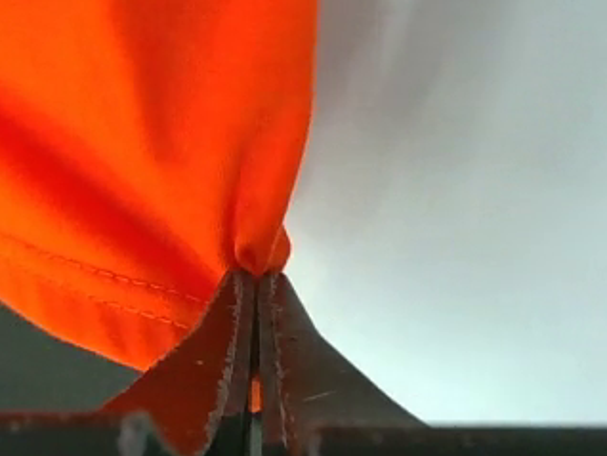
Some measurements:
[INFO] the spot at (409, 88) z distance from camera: 16.8 centimeters.
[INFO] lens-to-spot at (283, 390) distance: 8.8 centimeters.
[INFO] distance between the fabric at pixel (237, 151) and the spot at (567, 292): 8.5 centimeters.
